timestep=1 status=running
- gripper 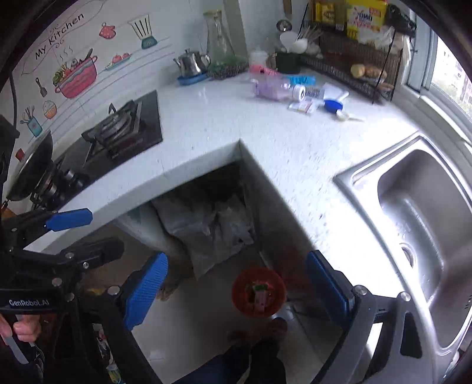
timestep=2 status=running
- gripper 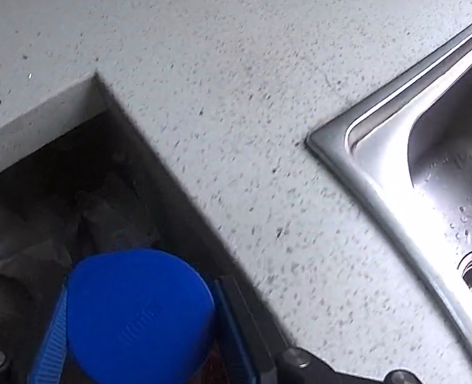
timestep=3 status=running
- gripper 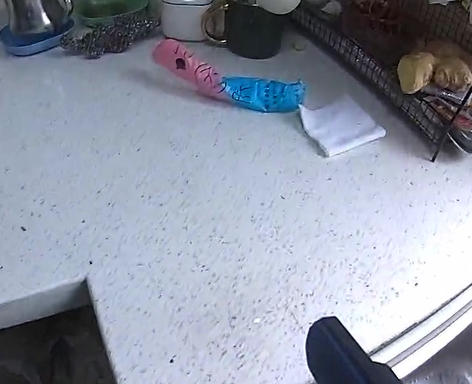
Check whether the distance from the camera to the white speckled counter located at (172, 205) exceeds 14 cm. Yes
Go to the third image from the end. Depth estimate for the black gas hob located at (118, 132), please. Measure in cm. The scene depth at the black gas hob located at (118, 132) is 39.3 cm.
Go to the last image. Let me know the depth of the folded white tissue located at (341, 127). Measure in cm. The camera is separated from the folded white tissue located at (341, 127) by 44.5 cm.
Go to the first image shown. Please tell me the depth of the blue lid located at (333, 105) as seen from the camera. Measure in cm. Along the camera's viewing axis, the blue lid located at (333, 105) is 30.6 cm out.
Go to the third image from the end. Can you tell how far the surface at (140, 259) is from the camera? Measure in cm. The surface at (140, 259) has a depth from the camera of 55.8 cm.
